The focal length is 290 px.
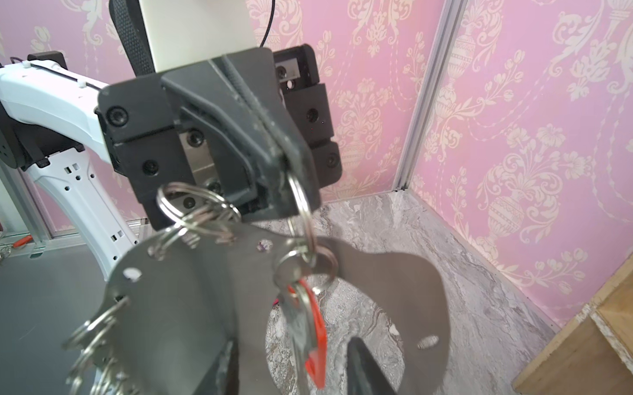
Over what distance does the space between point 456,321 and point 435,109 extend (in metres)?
0.542

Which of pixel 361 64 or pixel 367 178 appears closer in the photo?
pixel 361 64

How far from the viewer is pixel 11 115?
287 mm

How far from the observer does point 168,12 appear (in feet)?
0.371

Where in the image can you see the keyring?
(308, 228)

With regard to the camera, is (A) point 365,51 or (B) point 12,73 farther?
(A) point 365,51

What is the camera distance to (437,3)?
74.5 centimetres

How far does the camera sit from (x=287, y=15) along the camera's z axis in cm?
62.2

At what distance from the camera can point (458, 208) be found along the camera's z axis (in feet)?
2.808

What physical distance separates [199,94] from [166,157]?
0.046 meters

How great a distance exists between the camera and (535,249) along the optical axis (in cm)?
68.4

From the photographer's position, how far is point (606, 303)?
1.310 feet

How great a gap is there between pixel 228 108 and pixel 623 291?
510 millimetres

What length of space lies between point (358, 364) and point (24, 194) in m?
0.809

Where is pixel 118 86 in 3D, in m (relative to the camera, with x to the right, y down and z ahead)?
(-0.076, -0.040, 0.104)

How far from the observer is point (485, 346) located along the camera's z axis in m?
0.589

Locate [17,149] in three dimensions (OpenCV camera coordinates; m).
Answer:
(-0.345, -0.052, 0.306)

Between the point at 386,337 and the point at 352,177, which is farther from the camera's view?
the point at 352,177
